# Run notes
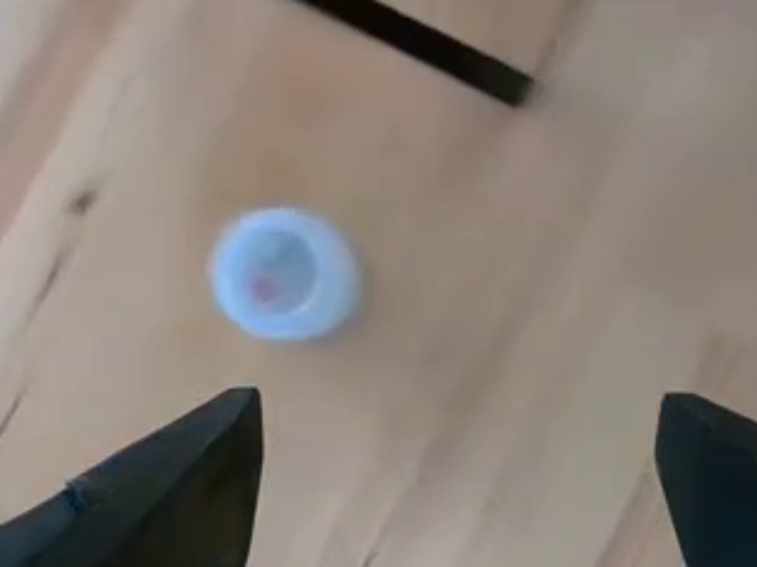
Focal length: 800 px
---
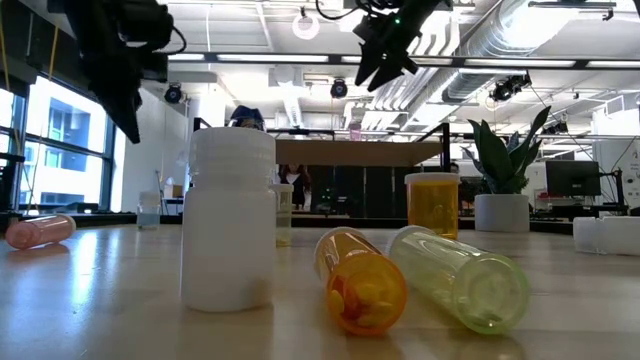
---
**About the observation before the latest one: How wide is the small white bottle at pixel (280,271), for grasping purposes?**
Around 4.7 centimeters.

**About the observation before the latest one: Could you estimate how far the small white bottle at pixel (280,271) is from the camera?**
Around 25.3 centimeters.

